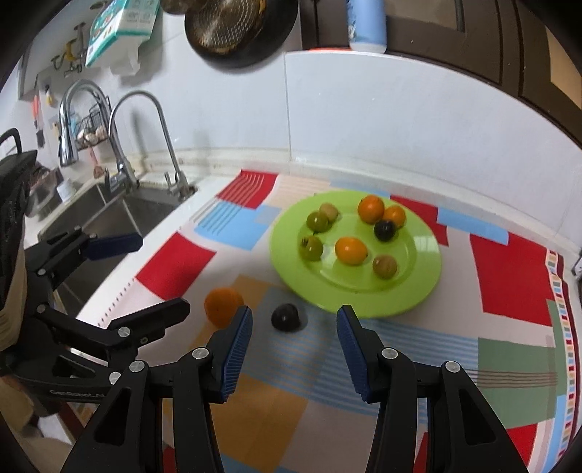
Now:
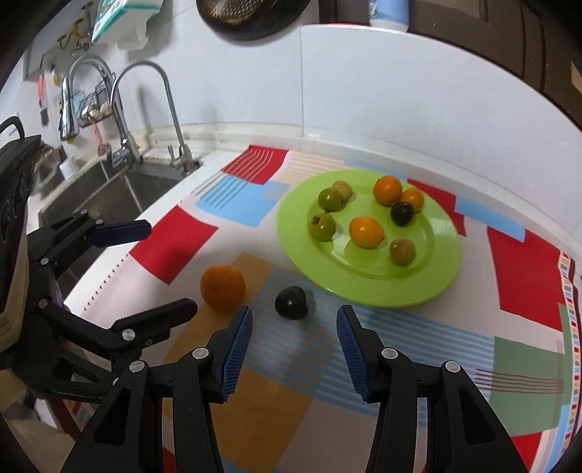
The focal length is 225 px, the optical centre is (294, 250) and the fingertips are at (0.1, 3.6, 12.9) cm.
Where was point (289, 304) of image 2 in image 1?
[284, 320]
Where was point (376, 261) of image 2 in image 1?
[361, 276]
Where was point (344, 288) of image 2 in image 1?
[333, 303]
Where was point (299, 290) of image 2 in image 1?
[292, 307]
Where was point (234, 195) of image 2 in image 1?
[229, 221]
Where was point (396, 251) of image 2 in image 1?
[378, 266]
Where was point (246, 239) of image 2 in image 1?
[242, 262]
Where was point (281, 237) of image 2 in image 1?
[274, 258]
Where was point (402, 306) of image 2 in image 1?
[387, 316]
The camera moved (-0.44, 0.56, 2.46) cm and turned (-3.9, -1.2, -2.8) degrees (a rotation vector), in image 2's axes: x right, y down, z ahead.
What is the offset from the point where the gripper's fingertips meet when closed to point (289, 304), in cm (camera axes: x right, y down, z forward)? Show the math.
Match in image 1: (284, 320)
Lens distortion: small
Corrected for the turn = (284, 320) rotated by (3.9, 1.2, 2.8) degrees = (286, 303)
Disparity in x = 286 - 289 = -3 px, too small to triangulate
Depth by eye: about 17.2 cm
Right of the camera: about -0.4 cm
Down from the camera: about 4.3 cm
Offset = (right, down, depth) - fingertips = (-0.4, 4.3, 17.2) - (0.1, 3.6, 12.9) = (-0.5, 0.7, 4.3) cm
Is that point where the fingertips would close? no
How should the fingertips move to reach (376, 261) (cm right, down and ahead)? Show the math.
Match in image 1: (361, 276)
Lens distortion: too large to triangulate
Depth by eye: about 21.5 cm
Right of the camera: about 8.2 cm
Down from the camera: about 1.1 cm
Offset = (right, down, depth) - fingertips = (8.2, 1.1, 21.5) - (0.1, 3.6, 12.9) = (8.1, -2.5, 8.6) cm
Is that point where the fingertips would close? no
